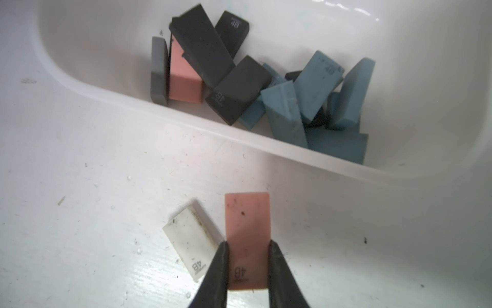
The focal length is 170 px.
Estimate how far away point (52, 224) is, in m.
0.139
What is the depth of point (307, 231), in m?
0.139
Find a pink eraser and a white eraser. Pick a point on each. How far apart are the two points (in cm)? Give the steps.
Pink eraser: at (248, 234), depth ≈ 9.0 cm
White eraser: at (195, 246), depth ≈ 12.8 cm
Gap in the image plane ≈ 4.6 cm
Depth gap = 12.8 - 9.0 = 3.8 cm
Straight-line distance = √(gap in the image plane² + depth gap²) = √(4.6² + 3.8²) = 6.0 cm
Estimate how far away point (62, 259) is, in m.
0.135
